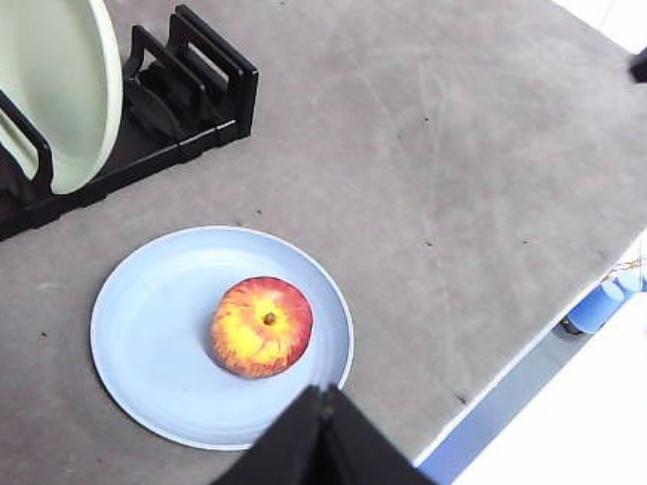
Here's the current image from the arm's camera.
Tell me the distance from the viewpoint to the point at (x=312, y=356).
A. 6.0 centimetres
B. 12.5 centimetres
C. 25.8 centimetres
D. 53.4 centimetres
D

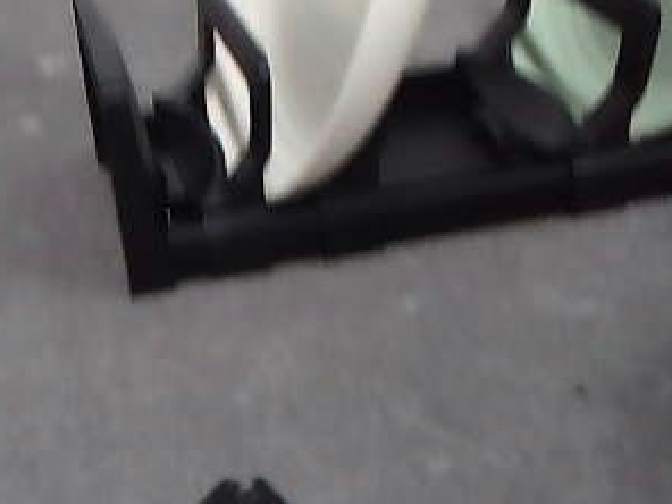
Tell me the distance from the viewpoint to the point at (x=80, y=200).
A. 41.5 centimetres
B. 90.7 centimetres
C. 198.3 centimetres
A

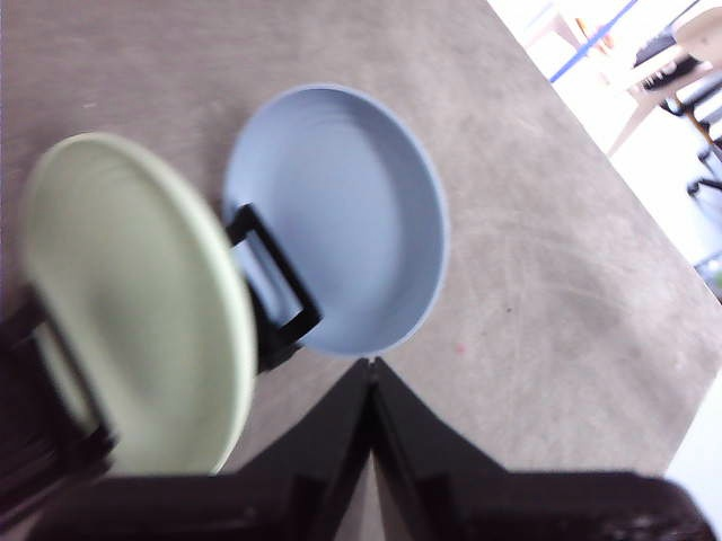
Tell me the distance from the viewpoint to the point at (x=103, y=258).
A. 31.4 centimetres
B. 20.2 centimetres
A

